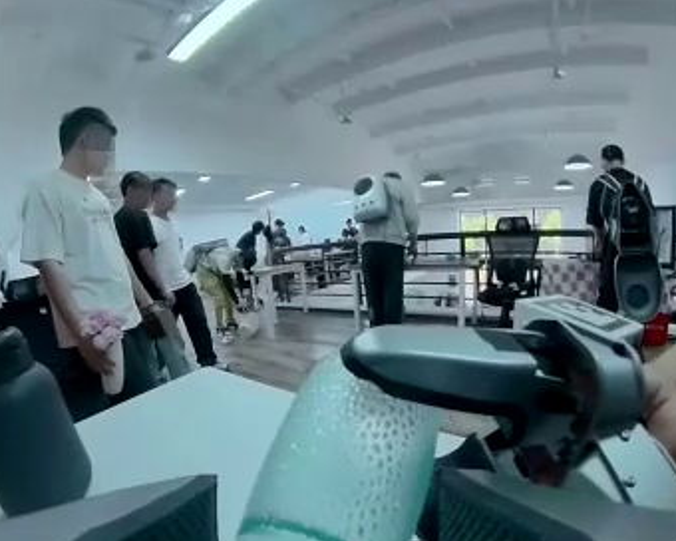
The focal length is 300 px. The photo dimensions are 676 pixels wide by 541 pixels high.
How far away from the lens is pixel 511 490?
0.173 feet

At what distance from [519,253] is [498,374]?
2.958 meters

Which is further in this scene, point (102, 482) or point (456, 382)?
point (102, 482)

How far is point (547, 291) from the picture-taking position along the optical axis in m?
2.058

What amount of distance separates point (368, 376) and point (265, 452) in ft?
1.011

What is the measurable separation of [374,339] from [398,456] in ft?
0.150

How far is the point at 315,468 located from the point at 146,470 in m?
0.362

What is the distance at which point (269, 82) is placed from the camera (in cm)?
372.1

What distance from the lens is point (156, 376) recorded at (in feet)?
3.454

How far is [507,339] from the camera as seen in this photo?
12.2cm

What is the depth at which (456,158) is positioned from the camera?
5465 millimetres

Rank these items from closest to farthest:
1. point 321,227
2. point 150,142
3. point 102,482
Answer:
point 102,482
point 150,142
point 321,227

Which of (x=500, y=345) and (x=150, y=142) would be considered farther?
(x=150, y=142)

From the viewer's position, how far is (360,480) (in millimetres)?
80

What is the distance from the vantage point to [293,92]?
4.063m

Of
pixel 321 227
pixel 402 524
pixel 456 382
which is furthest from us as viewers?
pixel 321 227

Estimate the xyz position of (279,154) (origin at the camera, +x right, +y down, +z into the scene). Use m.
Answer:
(-0.812, -1.663, 4.198)

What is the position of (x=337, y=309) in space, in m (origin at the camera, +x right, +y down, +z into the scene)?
(-0.013, 0.500, 3.867)

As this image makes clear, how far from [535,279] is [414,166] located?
13.533 ft

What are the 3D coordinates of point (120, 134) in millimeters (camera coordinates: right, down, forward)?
(-2195, -1504, 2650)

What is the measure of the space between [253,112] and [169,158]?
134.2cm

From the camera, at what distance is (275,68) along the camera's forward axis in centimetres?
340.9

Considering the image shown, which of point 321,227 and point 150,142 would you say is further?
point 321,227
